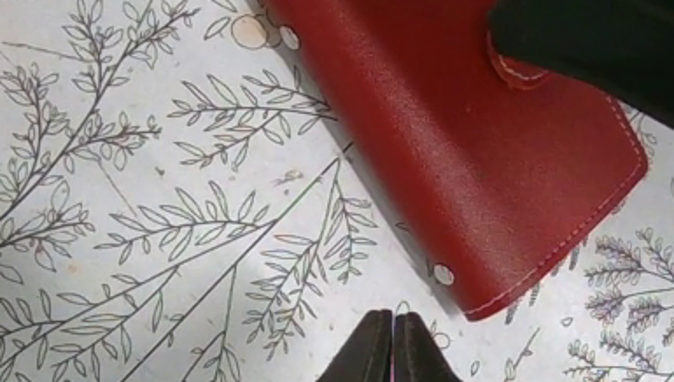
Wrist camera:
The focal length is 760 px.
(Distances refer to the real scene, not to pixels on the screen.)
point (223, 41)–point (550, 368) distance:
13.2 centimeters
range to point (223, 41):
19.5 centimeters
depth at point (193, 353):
18.1 centimeters
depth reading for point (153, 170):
18.4 centimeters
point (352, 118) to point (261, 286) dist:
4.8 centimeters
